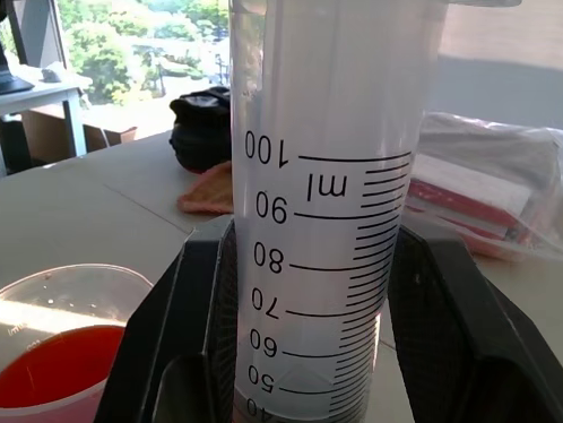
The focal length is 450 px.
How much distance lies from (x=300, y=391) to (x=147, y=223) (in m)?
0.431

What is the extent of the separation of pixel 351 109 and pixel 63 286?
20.7 cm

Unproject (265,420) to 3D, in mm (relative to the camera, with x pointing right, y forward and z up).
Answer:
(-4, 96, -45)

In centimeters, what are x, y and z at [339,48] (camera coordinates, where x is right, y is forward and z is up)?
(0.9, 6.8, 2.5)

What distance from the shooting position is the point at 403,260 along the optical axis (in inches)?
3.36

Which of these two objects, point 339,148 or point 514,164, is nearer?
point 339,148

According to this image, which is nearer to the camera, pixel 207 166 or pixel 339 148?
pixel 339 148

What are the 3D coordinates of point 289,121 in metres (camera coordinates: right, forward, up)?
(0.001, 0.072, 0.014)

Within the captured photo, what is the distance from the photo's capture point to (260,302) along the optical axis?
87 millimetres

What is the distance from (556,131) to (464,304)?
60.1 cm

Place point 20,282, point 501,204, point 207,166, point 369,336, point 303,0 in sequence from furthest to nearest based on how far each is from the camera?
point 207,166 → point 501,204 → point 20,282 → point 369,336 → point 303,0

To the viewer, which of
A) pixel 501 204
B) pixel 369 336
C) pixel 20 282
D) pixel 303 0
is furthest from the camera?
pixel 501 204

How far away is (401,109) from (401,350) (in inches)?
1.71

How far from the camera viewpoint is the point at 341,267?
81 millimetres

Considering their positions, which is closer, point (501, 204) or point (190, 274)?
point (190, 274)

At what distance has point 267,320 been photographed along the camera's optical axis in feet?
0.287

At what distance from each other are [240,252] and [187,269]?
16 millimetres

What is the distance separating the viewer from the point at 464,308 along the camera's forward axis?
65mm

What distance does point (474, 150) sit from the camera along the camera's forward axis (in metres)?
0.514

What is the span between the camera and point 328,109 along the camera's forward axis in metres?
0.071

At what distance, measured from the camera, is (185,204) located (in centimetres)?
51.4

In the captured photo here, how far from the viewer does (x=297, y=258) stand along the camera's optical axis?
0.080m

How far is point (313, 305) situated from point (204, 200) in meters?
0.449
